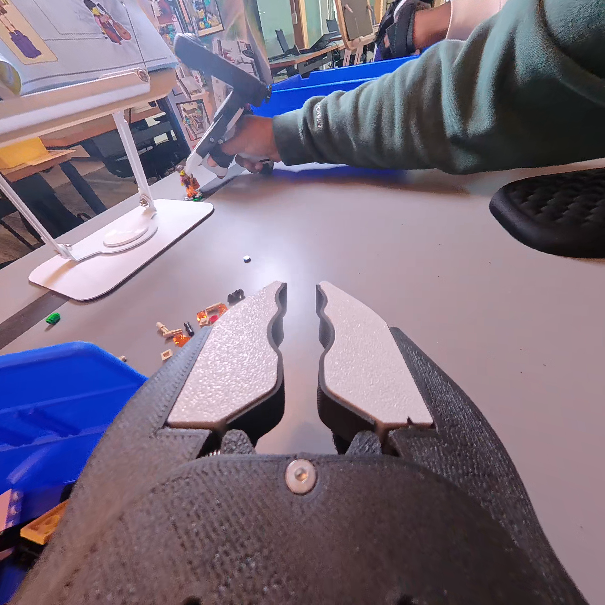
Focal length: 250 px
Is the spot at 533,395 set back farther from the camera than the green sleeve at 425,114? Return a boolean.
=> False
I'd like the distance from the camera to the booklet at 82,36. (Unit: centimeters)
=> Approx. 25.1 centimeters
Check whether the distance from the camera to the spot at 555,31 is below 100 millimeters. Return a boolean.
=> False
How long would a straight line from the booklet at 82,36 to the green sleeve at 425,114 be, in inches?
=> Approx. 14.3 inches
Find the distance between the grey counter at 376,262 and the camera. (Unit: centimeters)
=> Approx. 25.3 centimeters
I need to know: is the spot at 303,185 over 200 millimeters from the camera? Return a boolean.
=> True
